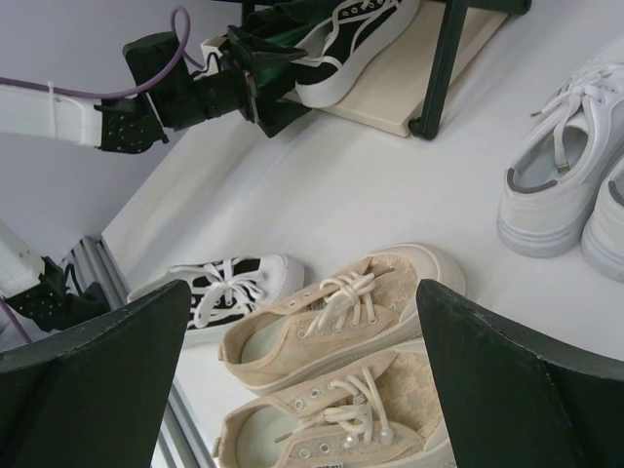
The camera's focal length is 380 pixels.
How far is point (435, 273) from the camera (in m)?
0.333
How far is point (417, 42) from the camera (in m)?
0.547
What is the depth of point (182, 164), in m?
0.808
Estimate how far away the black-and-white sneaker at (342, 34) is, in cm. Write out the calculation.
Physical size ≈ 9.2 cm
Endpoints: (326, 20), (370, 60)
Size in pixels = √((370 - 326)² + (60 - 20)²) = 59 px
Depth = focal length × physical size / size in pixels = 380 × 9.2 / 59 = 59.3 cm
